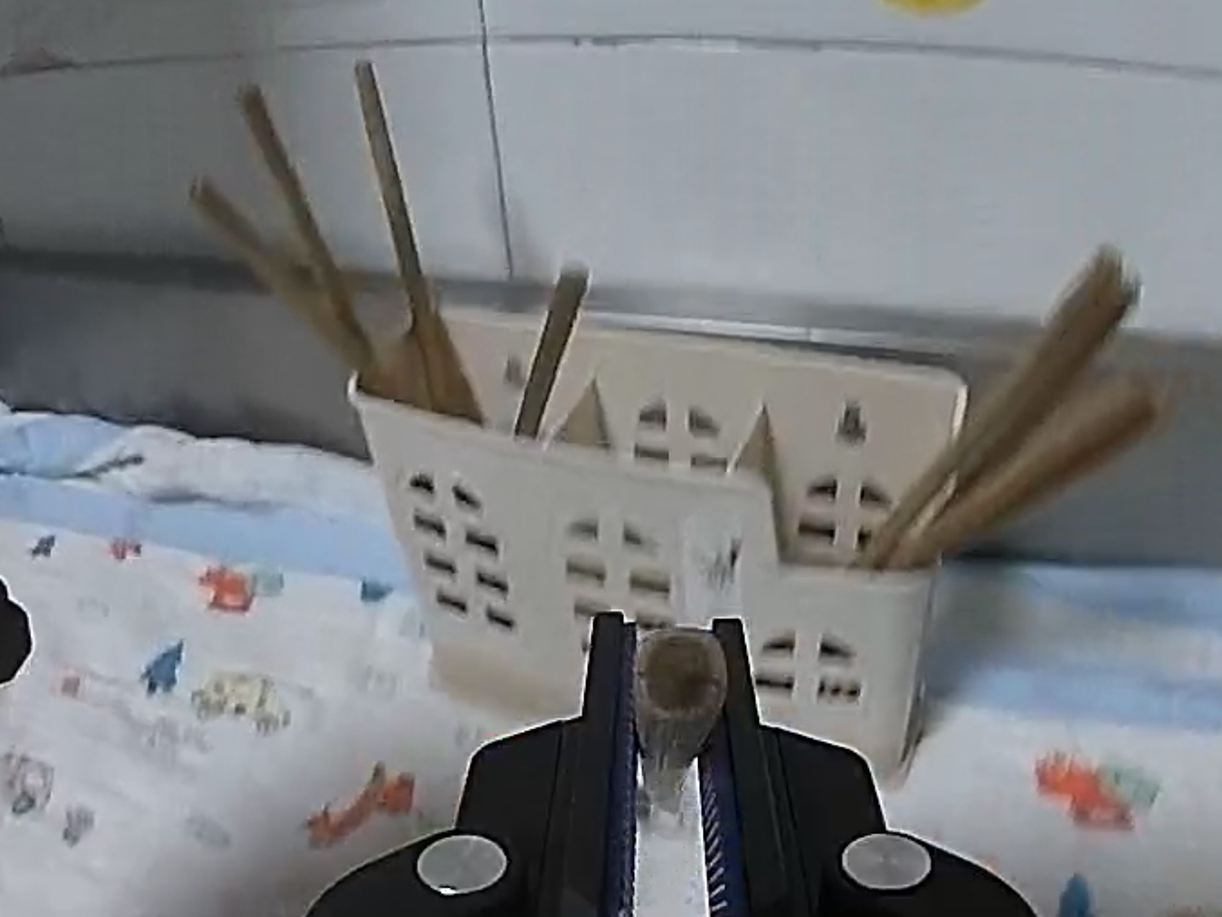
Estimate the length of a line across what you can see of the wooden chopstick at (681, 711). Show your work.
Real span ≈ 1.5 cm
Opposite edges: (681, 628), (681, 767)
Apparent span = 767 - 628 = 139 px
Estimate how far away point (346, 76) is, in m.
0.461
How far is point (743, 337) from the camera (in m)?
0.446
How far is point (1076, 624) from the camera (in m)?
0.434
